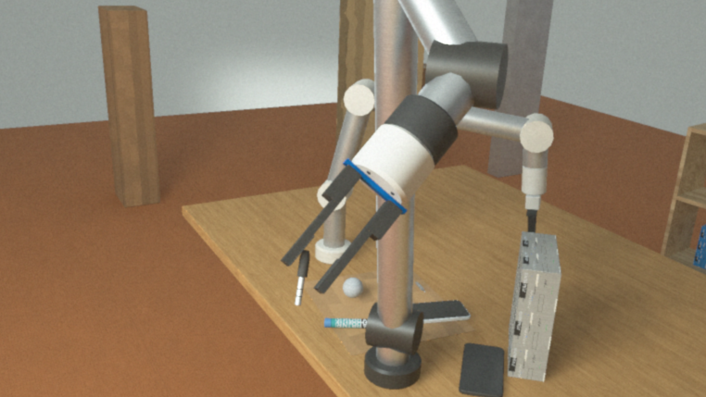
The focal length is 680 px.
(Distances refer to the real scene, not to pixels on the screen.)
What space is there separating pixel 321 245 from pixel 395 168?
89.3cm

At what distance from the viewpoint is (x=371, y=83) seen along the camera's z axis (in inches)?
57.23

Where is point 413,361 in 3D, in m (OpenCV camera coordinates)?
(0.103, 0.277, 1.148)

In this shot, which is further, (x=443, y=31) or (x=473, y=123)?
(x=473, y=123)

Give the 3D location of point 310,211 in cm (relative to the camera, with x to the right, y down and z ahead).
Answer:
(-11.6, 3.6, 187.4)

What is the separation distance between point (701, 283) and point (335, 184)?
1184mm

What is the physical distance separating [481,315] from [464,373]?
22.7 cm

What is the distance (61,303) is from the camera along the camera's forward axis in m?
2.71

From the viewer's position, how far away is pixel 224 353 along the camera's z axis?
2414mm

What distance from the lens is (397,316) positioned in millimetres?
1091

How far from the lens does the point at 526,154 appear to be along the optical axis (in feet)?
4.57

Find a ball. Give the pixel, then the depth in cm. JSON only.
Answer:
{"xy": [353, 287], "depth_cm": 139.5}

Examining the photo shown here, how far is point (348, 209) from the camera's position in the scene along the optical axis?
189.8 cm

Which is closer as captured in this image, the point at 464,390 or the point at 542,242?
the point at 464,390

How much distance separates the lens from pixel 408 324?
43.32 inches

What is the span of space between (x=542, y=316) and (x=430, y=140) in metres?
0.53

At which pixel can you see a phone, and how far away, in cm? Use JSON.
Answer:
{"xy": [482, 371], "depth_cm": 117.2}

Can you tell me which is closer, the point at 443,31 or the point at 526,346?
the point at 443,31

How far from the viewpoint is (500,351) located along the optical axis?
1234 millimetres

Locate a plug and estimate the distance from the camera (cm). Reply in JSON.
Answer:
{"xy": [302, 274], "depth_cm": 70.0}

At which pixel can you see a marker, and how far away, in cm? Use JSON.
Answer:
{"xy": [346, 323], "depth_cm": 129.7}
